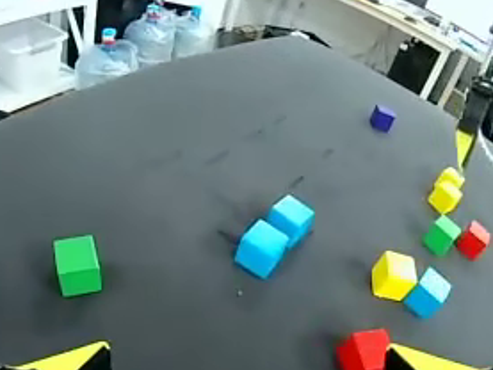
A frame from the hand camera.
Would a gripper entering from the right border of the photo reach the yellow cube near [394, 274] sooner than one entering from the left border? yes
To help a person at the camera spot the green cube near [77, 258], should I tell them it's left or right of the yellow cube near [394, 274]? left
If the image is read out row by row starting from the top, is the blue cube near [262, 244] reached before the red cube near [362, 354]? yes
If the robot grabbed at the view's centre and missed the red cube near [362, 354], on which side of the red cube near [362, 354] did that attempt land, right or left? left
